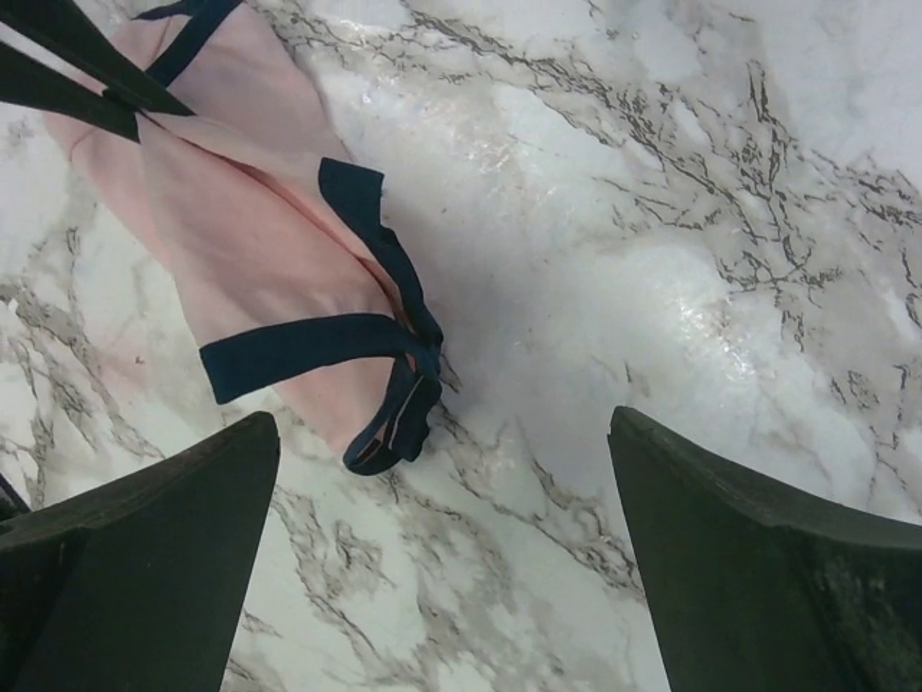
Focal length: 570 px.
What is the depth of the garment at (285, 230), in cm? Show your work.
Actual span ≈ 6.4 cm
Edges: (181, 296), (377, 173)
Apparent span = √((377 - 181)² + (296 - 173)²) = 231 px
Distance from the camera = focal length × actual span / apparent span = 570 × 6.4 / 231 = 15.8 cm
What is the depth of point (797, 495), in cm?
8.7
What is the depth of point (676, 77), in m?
0.197
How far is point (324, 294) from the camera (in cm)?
16.1
